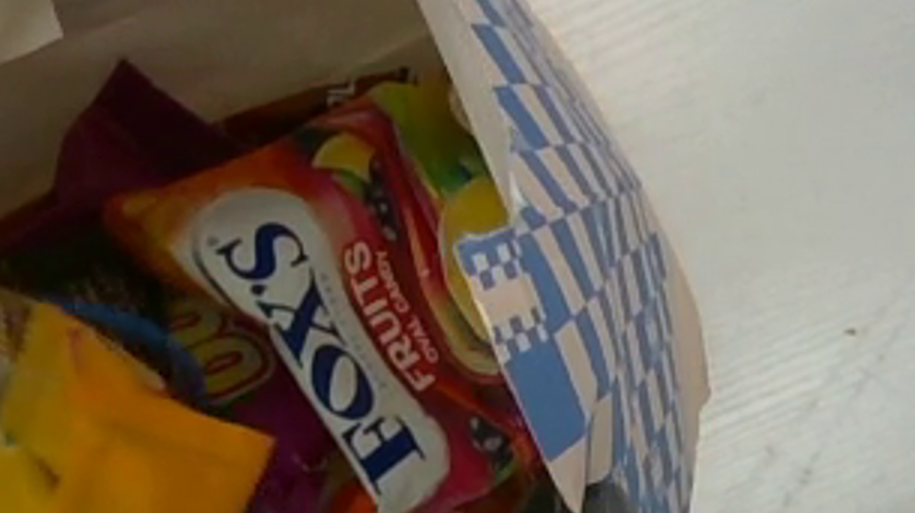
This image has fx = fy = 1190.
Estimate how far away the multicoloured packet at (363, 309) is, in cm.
33.3
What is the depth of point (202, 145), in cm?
34.7
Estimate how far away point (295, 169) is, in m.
0.317
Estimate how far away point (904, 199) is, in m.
0.430
